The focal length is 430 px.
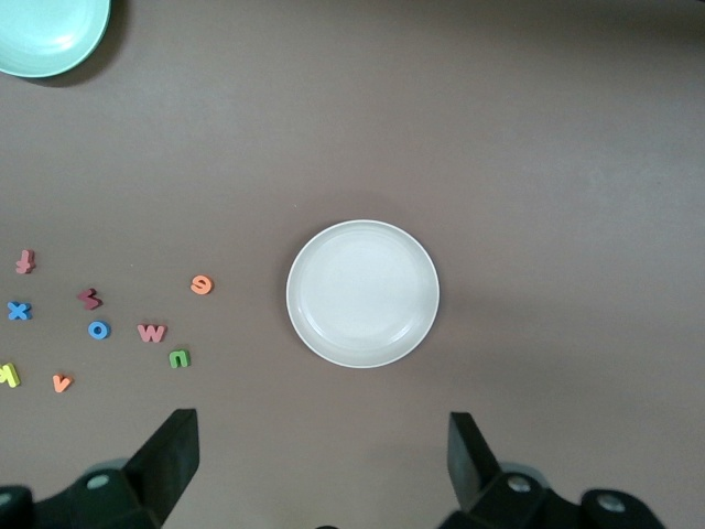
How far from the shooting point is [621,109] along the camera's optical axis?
53.7 cm

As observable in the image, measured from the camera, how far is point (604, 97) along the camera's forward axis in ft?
1.753

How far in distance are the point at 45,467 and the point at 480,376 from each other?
64.7cm

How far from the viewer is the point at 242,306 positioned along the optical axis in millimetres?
578

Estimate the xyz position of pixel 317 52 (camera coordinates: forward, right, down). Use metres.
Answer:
(0.521, -0.046, -0.263)

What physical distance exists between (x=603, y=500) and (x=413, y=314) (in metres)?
0.479

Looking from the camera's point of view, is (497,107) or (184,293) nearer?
(497,107)

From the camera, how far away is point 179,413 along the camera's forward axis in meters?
0.142

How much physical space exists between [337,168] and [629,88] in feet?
1.253

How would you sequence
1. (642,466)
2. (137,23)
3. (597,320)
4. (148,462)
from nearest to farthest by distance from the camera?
(148,462)
(137,23)
(597,320)
(642,466)

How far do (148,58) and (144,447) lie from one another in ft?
1.772

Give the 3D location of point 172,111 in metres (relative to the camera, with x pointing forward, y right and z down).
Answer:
(0.532, -0.230, -0.194)

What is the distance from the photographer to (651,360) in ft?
1.965

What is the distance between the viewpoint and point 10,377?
586mm

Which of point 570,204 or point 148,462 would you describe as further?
point 570,204

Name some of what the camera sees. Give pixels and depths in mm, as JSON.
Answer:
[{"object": "beige plate", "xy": [362, 292], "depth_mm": 572}]

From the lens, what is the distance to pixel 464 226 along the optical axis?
56.2 centimetres

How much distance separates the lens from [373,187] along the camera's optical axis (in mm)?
552
